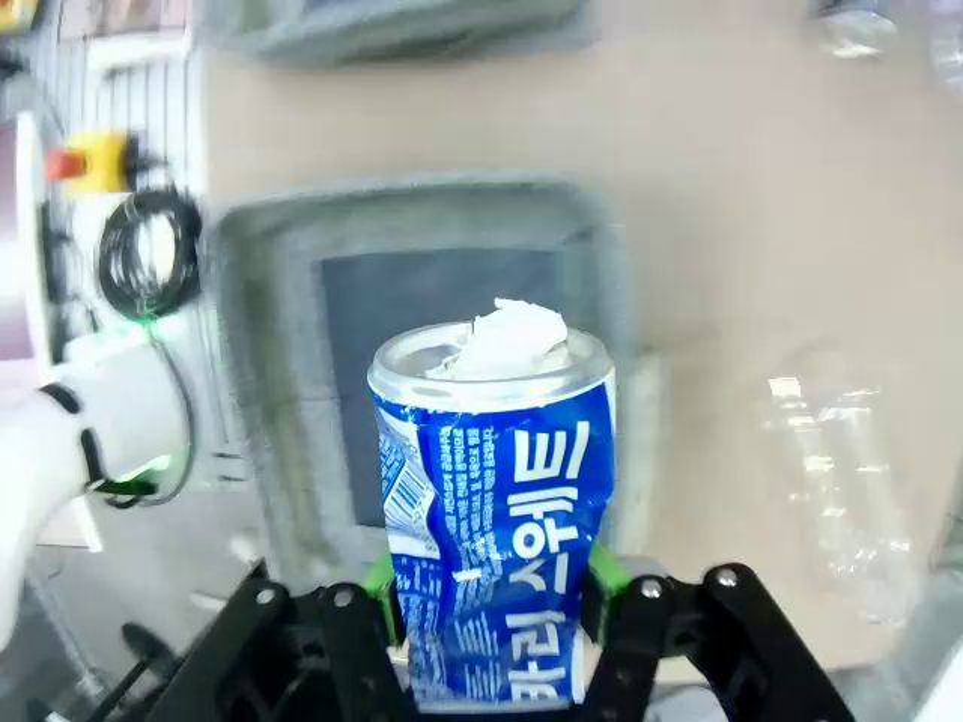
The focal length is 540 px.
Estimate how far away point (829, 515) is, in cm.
34.0
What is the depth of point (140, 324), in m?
0.509
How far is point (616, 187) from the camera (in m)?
0.307
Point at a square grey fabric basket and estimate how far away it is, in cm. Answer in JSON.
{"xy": [303, 33], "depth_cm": 22.6}
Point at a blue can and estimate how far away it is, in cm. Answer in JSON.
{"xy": [500, 467], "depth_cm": 9.9}
